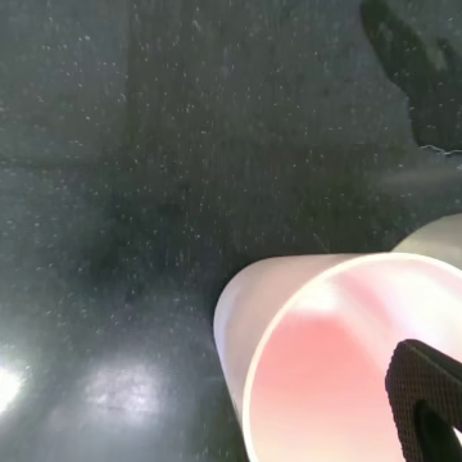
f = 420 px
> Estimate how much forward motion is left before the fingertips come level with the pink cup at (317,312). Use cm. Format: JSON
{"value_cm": 8.0}
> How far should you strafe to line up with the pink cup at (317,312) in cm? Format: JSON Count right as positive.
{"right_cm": 5.9}
